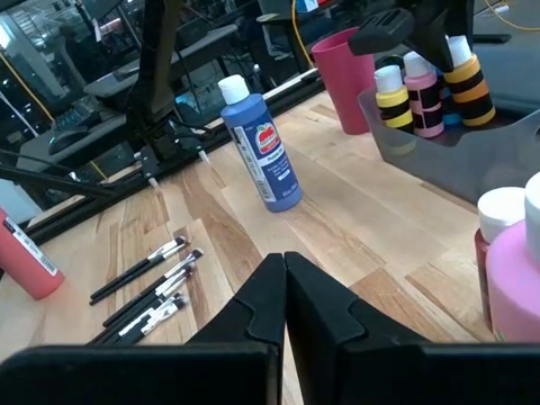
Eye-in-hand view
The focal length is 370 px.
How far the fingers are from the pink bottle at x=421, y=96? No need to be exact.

~15 inches.

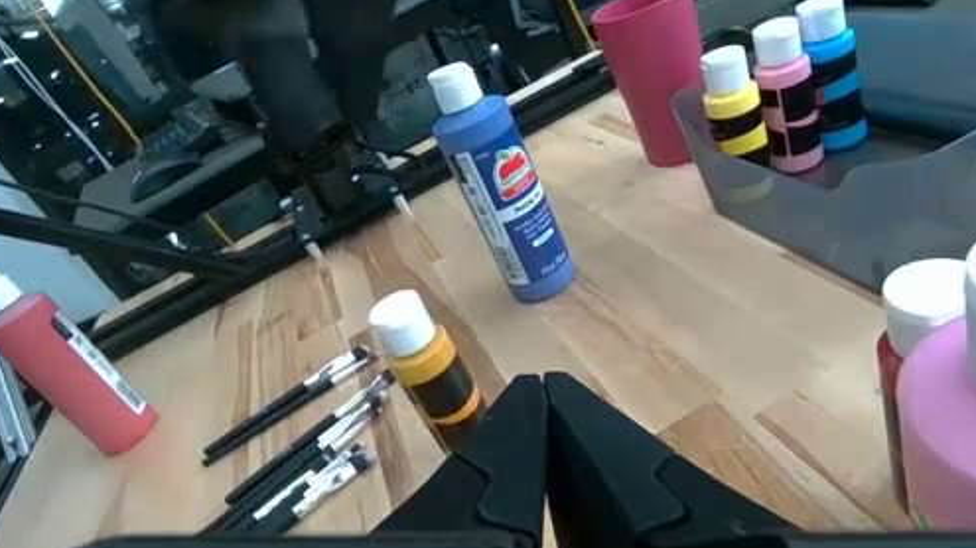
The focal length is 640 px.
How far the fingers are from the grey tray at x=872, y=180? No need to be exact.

~10 inches.

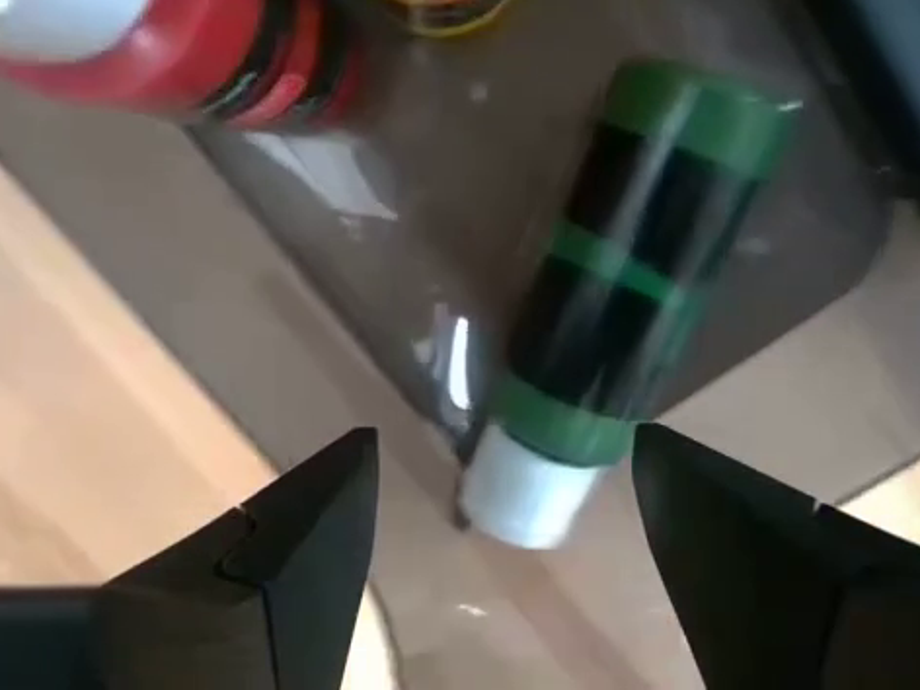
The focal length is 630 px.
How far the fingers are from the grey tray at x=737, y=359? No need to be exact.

~3 inches.

